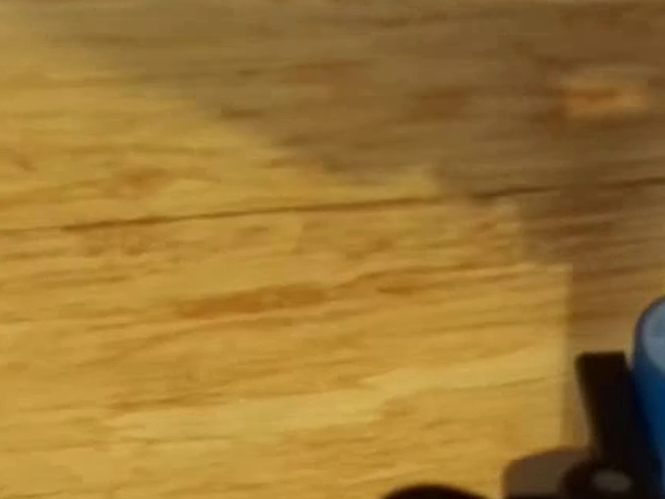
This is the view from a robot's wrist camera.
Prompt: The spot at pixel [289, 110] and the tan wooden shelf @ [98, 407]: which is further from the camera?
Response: the tan wooden shelf @ [98, 407]

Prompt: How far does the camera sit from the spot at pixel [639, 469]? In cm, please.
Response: approx. 12.6 centimetres

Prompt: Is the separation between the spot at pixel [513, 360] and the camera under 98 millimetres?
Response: no

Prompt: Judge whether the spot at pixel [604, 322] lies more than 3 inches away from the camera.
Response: yes

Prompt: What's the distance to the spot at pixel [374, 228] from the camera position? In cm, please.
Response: approx. 19.3 centimetres

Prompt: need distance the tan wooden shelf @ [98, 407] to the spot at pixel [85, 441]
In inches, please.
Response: approx. 0.5 inches

